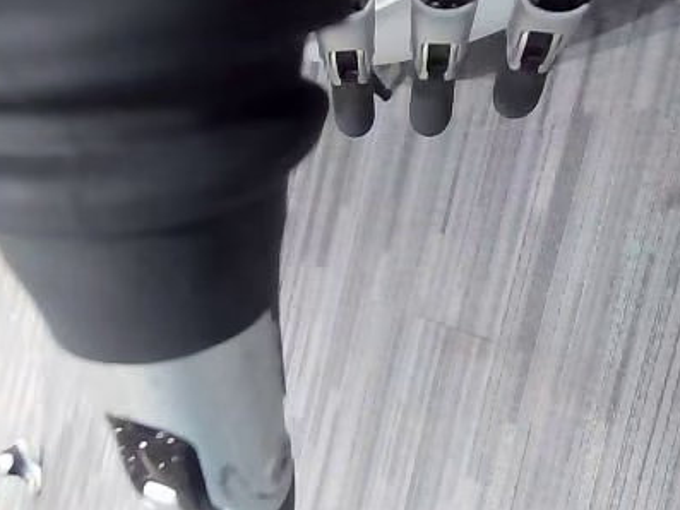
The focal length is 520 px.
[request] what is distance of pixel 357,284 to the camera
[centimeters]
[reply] 99.5 cm
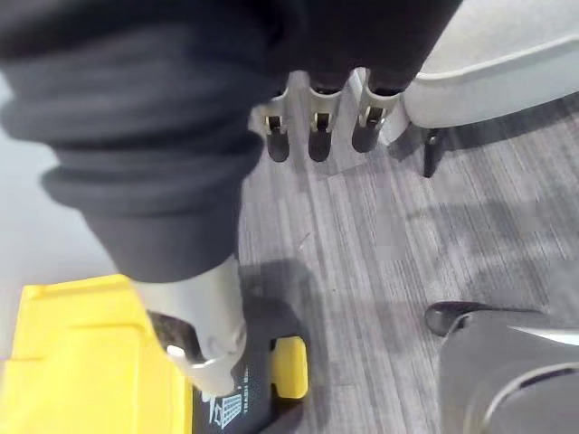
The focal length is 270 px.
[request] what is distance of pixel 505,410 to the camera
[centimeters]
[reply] 15.4 cm
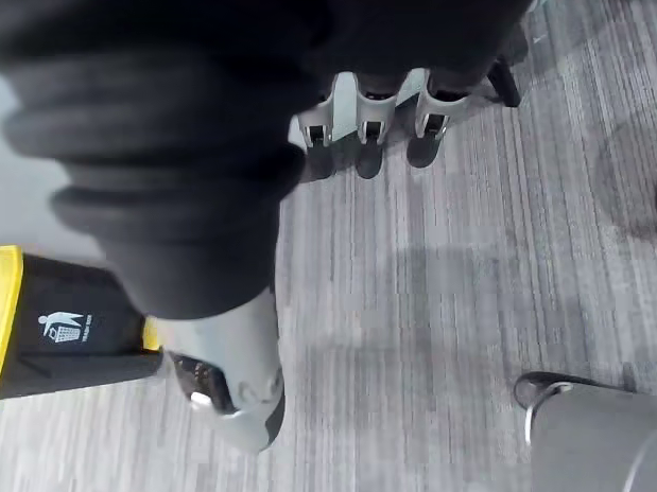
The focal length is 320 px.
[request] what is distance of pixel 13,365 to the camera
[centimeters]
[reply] 63.6 cm
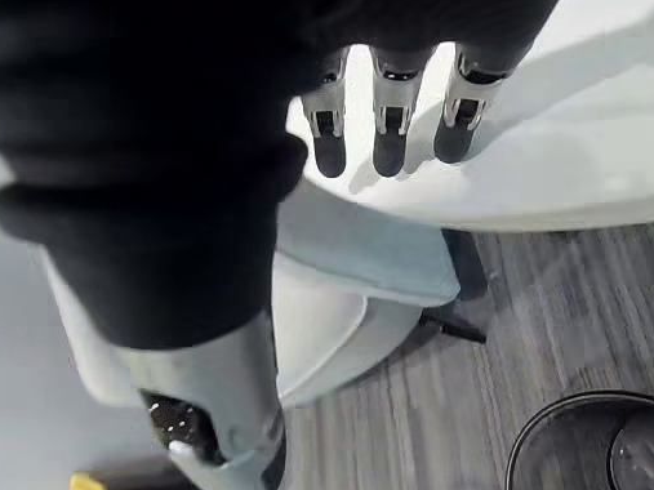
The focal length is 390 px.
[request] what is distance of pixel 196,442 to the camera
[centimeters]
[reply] 7.0 cm
